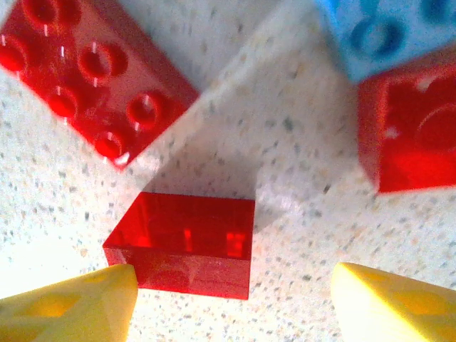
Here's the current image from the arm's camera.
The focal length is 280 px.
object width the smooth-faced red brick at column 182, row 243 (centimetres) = 4.7
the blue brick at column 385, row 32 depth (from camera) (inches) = 2.4
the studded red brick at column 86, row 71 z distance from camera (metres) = 0.071
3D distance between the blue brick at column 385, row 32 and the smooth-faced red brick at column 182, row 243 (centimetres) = 7.9
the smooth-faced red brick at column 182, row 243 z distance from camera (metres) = 0.090
